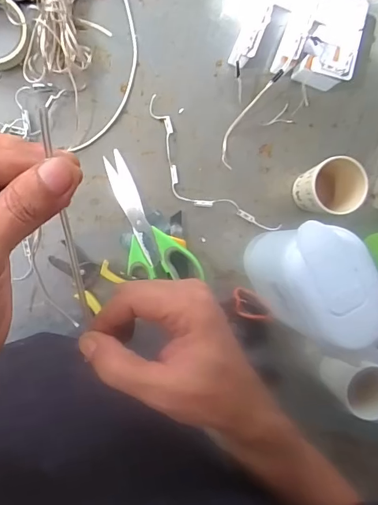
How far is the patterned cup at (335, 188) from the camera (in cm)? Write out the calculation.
Edge pixels: (291, 187), (368, 187)
True span ≈ 10.3 cm
Apparent span = 368 − 291 = 77 px
Focal length ≈ 420 px
Distance = focal length × true span ÷ apparent span = 420 × 10.3 ÷ 77 = 56.2 cm
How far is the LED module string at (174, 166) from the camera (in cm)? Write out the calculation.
Edge pixels: (151, 95), (278, 229)
True span ≈ 26.0 cm
Apparent span = √((278 − 151)² + (229 − 95)²) = 185 px
Distance = focal length × true span ÷ apparent span = 420 × 26.0 ÷ 185 = 59.0 cm
